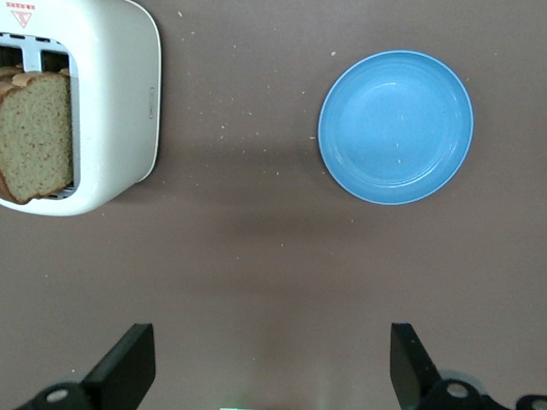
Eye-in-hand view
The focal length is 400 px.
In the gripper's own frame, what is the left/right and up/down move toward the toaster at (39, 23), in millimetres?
The in-plane displacement from the gripper axis to the toaster at (39, 23) amounts to 216 mm to the left and 182 mm up.
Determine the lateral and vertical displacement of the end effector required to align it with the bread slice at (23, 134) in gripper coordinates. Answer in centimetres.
In the end effector's frame, pointing the fingers straight at the bread slice at (23, 134) calls for a shift of 22 cm to the left and 9 cm up.
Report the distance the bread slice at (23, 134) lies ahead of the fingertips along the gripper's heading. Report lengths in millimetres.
About 173 mm, forward only.
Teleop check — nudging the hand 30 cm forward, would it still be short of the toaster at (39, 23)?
no
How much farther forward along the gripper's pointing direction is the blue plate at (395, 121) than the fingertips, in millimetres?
About 374 mm.
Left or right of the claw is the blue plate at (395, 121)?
Right, I think.
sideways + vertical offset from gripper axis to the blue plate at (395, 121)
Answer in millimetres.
To line the gripper up with the blue plate at (395, 121) in its own frame, it should move 137 mm to the right and 107 mm up.
